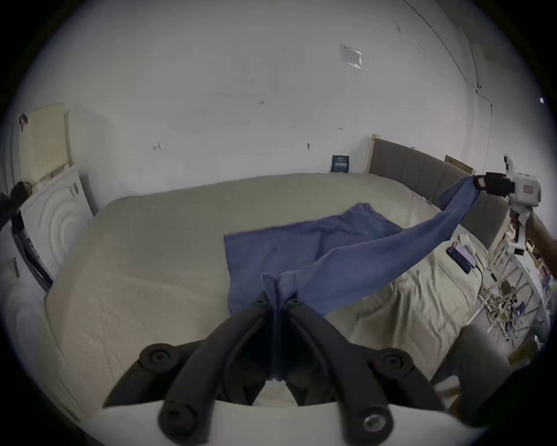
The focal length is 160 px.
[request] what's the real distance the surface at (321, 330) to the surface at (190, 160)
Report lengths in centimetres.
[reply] My estimate is 71.2 centimeters.
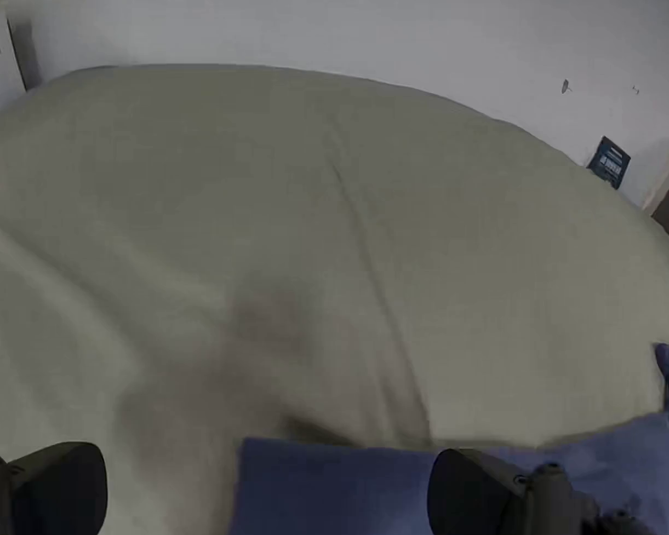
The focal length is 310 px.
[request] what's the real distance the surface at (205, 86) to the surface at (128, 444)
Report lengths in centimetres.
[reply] My estimate is 54.7 centimeters.
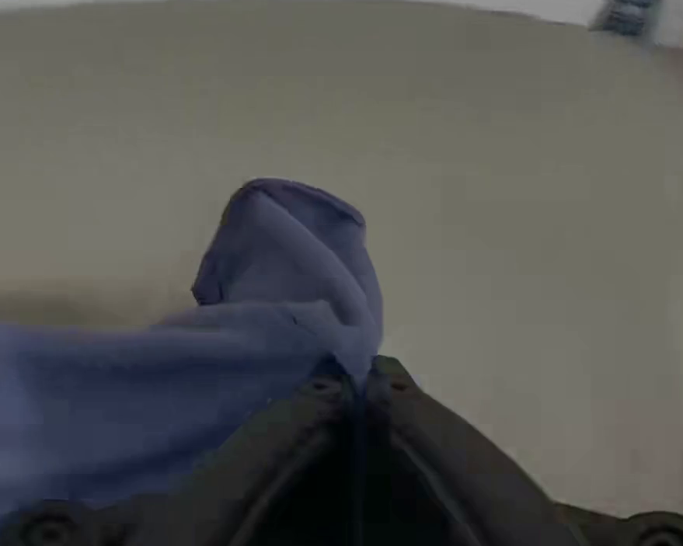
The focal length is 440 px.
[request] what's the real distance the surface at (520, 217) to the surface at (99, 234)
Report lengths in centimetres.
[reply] My estimate is 38.8 centimeters.
